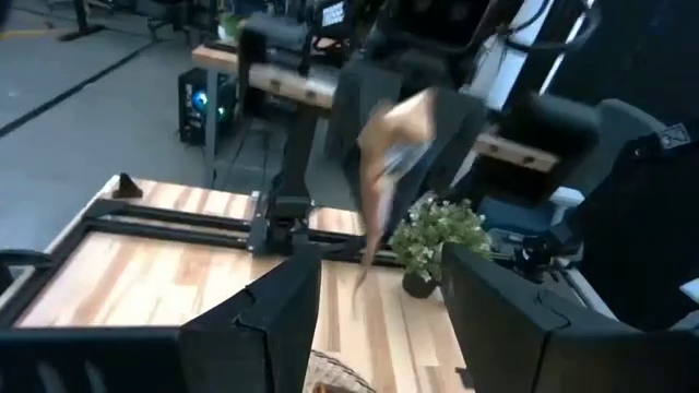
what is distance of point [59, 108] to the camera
I'd say 253.5 centimetres.
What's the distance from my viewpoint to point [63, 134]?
About 230.0 centimetres.
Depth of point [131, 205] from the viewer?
Somewhere near 74.3 centimetres.
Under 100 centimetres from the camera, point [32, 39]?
no
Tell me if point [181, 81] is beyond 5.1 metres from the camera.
no
